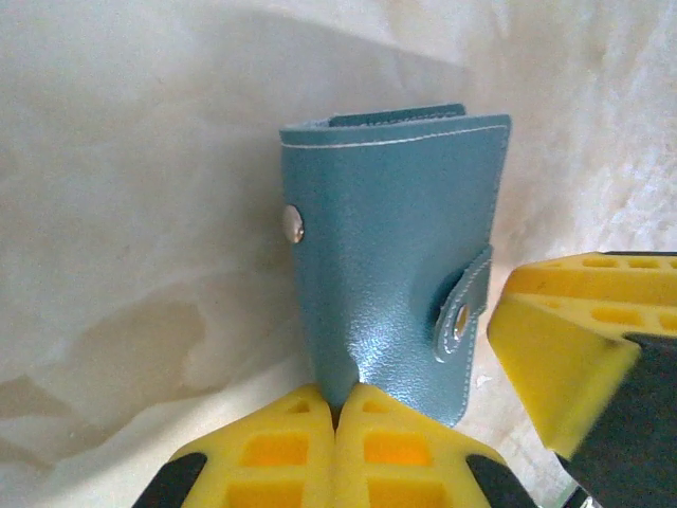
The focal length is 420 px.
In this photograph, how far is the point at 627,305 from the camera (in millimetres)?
103

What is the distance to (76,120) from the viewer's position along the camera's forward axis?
0.07m

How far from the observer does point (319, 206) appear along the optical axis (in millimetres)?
74

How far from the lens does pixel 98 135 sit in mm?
67

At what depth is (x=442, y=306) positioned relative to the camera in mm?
107

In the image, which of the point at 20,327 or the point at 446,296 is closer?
the point at 20,327

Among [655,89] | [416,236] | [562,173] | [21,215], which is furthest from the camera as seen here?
[655,89]

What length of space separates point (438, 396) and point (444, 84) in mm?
91

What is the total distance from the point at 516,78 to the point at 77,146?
0.14m

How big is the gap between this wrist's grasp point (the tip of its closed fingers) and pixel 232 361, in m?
0.03

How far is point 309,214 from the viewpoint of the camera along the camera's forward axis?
0.07 meters

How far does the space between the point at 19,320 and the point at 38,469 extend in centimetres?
3.0

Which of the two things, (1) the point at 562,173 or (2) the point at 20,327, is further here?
(1) the point at 562,173

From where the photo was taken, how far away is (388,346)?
0.312ft

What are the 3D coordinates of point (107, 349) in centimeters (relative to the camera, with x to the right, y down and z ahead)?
(-4.2, 1.7, 7.7)

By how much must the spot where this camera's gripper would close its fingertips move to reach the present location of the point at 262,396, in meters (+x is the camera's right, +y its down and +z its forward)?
(-0.018, 0.001, 0.012)

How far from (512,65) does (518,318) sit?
8.6 centimetres

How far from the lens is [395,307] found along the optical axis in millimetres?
93

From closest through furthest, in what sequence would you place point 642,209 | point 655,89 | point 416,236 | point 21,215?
1. point 21,215
2. point 416,236
3. point 655,89
4. point 642,209

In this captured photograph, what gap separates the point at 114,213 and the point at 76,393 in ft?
0.11

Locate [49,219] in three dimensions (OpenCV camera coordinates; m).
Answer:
(-0.045, -0.006, 0.066)

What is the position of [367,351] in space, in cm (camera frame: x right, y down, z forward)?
(0.8, 2.0, 9.0)

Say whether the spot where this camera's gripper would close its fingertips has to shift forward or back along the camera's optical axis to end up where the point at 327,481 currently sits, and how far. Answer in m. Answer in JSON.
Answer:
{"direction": "back", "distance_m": 0.037}

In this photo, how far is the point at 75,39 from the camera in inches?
2.44

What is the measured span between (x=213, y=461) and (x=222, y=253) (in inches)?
1.62

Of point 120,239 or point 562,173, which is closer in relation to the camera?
point 120,239

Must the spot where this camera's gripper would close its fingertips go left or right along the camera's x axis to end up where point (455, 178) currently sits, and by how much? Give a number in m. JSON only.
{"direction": "right", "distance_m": 0.027}
